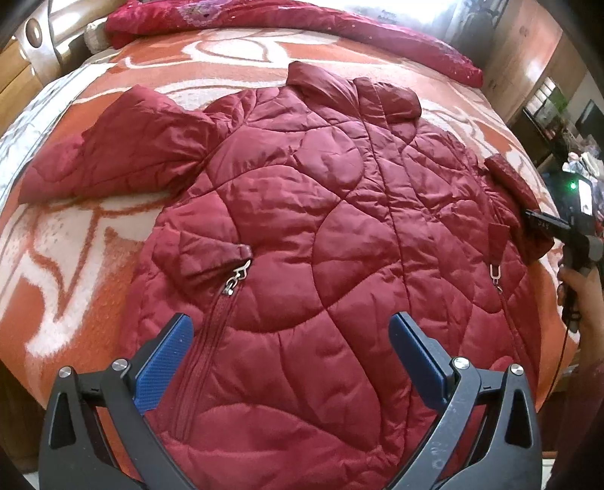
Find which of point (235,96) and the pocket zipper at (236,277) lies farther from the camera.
point (235,96)
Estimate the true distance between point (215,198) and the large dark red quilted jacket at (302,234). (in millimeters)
about 77 millimetres
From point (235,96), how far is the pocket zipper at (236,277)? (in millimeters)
about 211 millimetres
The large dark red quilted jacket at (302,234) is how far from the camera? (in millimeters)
about 168 millimetres
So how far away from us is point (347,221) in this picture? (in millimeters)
about 174 millimetres
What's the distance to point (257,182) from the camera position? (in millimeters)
about 180 millimetres
